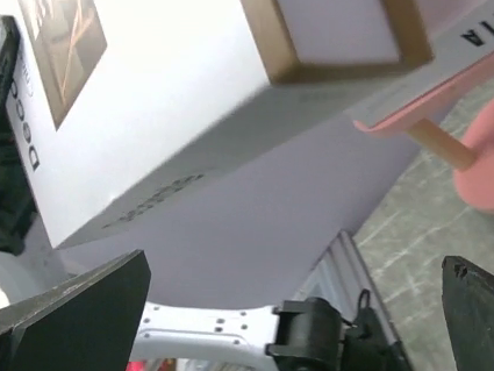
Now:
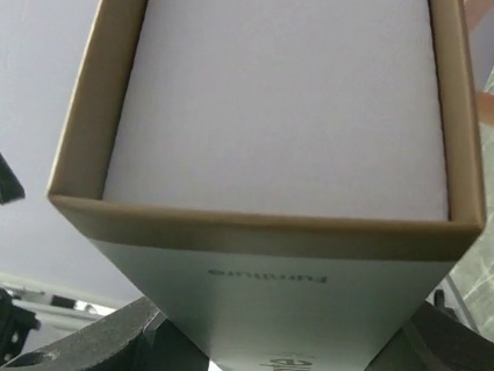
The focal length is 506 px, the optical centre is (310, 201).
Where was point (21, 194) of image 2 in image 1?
hidden
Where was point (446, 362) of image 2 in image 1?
on the gripper
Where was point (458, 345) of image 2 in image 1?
on the gripper
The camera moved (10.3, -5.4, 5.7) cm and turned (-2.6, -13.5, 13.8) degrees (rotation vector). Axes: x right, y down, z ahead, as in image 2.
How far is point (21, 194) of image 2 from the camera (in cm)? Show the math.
Match in image 1: hidden, so can't triangulate
Depth ~ 43.4 cm
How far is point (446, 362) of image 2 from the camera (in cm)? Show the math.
Match in image 1: it moves with the camera, so can't triangulate
Depth ~ 7.1 cm
